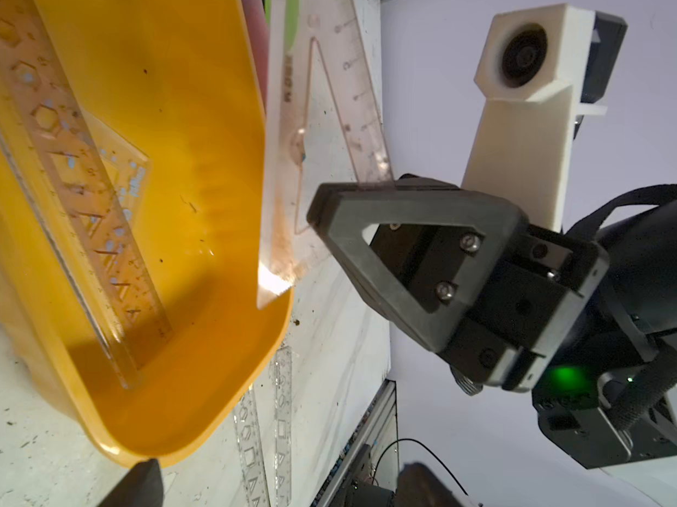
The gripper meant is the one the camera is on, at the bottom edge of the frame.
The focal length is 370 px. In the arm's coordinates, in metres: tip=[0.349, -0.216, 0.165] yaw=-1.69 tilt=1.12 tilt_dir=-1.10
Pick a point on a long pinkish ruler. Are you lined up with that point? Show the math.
Long pinkish ruler: at (65, 168)
Where the gripper would land if it went straight down: (98, 429)
Error right in the image: about 0.017 m, ignoring height (the point only appears left of the landing spot because of the viewpoint)
Error up in the image: about 0.107 m
Image right, in the arm's axes = (cos(yaw), sin(yaw)) = (cos(-1.69), sin(-1.69)) = (-0.119, -0.993)
Image up, in the arm's axes = (-sin(yaw), cos(yaw)) = (0.993, -0.119)
Move = error right * image right + error up * image up = 0.017 * (-0.119, -0.993) + 0.107 * (0.993, -0.119) = (0.104, -0.030) m
Goal = tip + move = (0.349, -0.216) + (0.104, -0.030) = (0.453, -0.246) m
Distance to move = sqrt(0.104^2 + (-0.030)^2) = 0.108 m
Lined up (within 0.02 m)? 0.108 >= 0.02, so no
